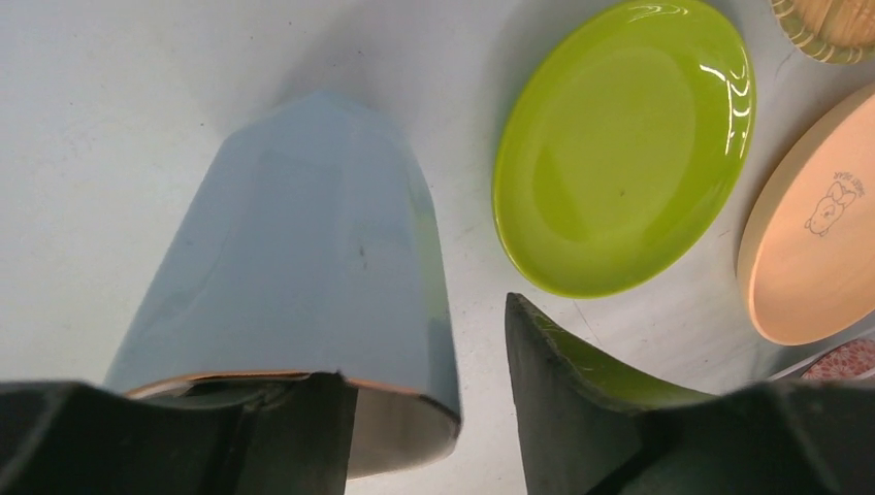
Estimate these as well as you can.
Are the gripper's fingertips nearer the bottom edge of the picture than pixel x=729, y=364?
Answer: no
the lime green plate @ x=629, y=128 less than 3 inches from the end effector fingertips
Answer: no
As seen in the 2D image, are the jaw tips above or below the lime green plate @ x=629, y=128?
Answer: below
